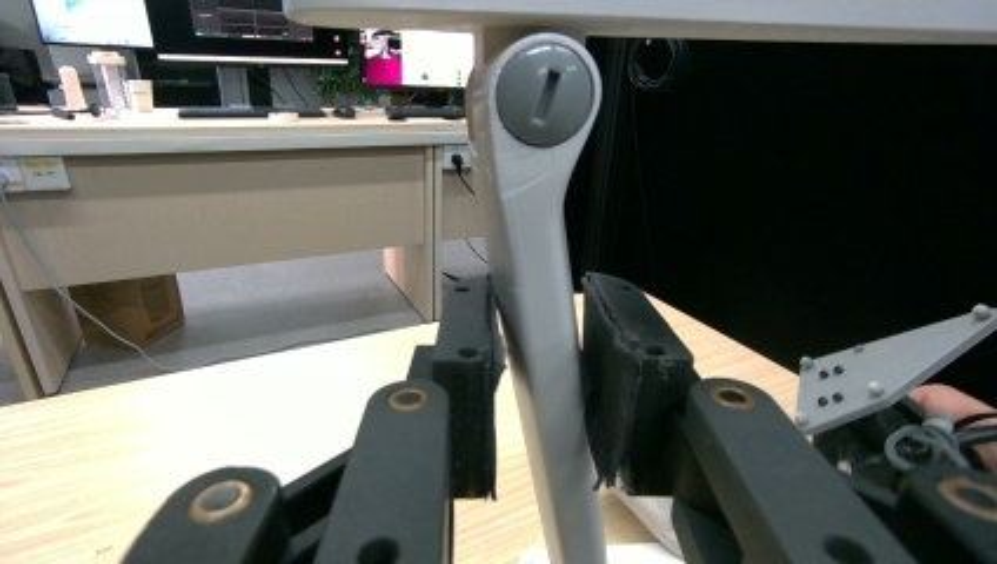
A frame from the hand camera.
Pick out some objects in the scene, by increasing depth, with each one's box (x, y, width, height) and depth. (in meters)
- wooden office desk: [0, 303, 797, 259]; 0.374 m
- wooden office desk: [0, 110, 477, 287]; 1.413 m
- black keyboard: [179, 106, 148, 12]; 1.588 m
- computer monitor: [146, 0, 209, 66]; 1.609 m
- cardboard box: [71, 275, 112, 73]; 1.656 m
- white power socket: [442, 146, 28, 23]; 1.719 m
- black keyboard: [386, 106, 80, 14]; 1.781 m
- computer monitor: [360, 28, 115, 61]; 1.890 m

